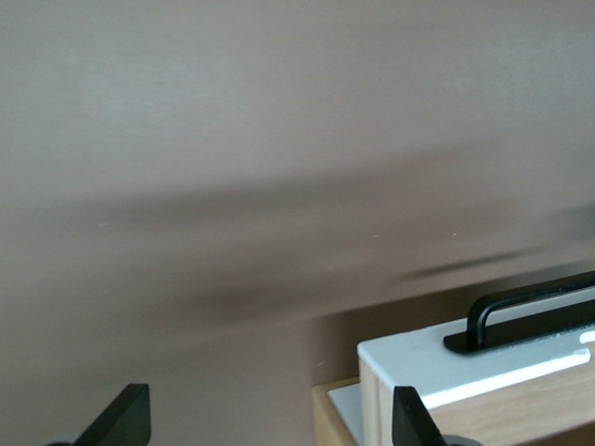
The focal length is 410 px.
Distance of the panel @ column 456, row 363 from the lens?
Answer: 279 millimetres
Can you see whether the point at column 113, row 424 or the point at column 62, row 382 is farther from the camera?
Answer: the point at column 62, row 382
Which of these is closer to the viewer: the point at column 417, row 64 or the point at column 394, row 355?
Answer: the point at column 394, row 355
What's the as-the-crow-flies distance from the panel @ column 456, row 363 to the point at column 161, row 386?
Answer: 282 millimetres
